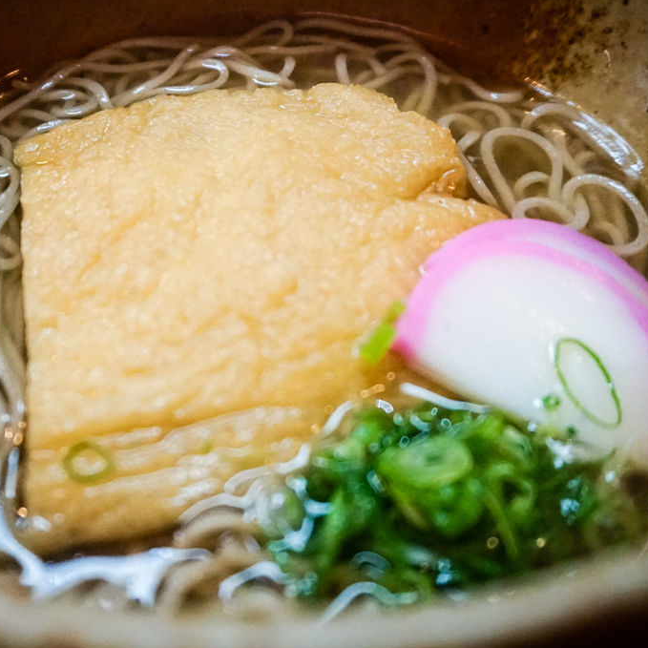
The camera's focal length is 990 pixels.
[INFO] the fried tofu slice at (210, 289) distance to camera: 0.159 m.
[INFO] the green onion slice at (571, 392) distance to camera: 0.144 m.
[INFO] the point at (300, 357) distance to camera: 0.155 m.
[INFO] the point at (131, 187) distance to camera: 0.173 m.
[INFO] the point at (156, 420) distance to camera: 0.150 m.
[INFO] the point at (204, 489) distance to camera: 0.145 m.
